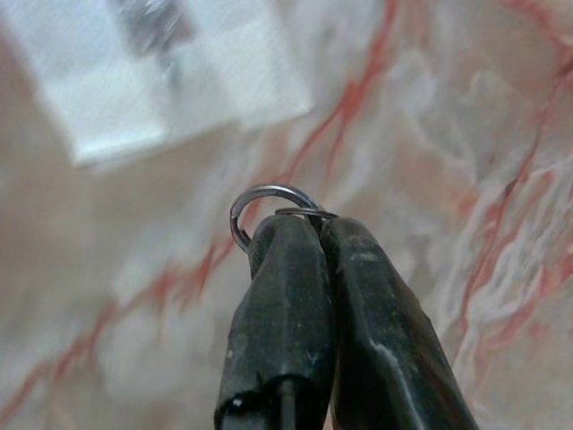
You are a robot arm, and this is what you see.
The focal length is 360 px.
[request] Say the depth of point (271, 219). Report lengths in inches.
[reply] The camera is separated from point (271, 219) by 3.6 in.
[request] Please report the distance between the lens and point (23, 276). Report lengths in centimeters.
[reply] Looking through the camera, point (23, 276) is about 14.4 cm away.
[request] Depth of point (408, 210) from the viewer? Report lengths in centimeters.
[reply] Point (408, 210) is at a depth of 22.6 cm.
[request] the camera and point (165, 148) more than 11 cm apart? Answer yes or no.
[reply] yes
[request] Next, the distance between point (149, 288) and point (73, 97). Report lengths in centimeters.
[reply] The vector from point (149, 288) to point (73, 97) has a length of 8.8 cm.
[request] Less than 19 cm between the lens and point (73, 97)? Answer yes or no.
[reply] yes
